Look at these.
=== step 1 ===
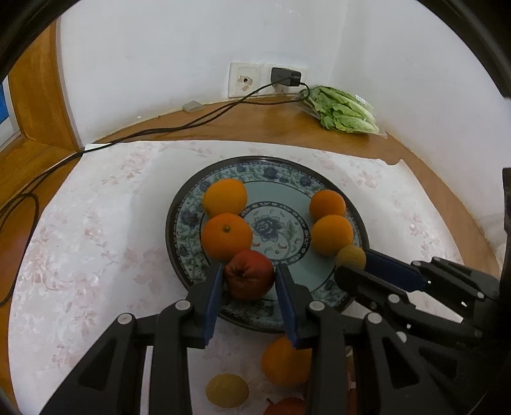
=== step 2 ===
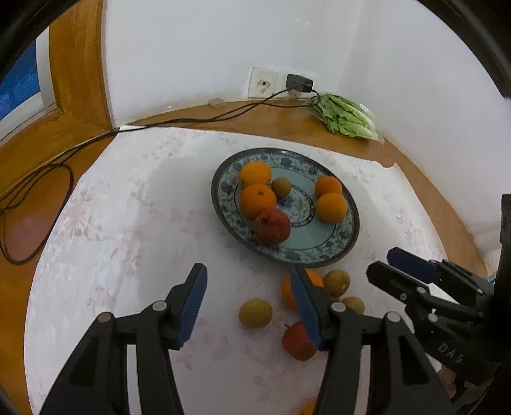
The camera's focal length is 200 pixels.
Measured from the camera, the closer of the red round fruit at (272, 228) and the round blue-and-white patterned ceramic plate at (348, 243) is the red round fruit.
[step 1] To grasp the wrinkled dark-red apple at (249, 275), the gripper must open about 32 mm.
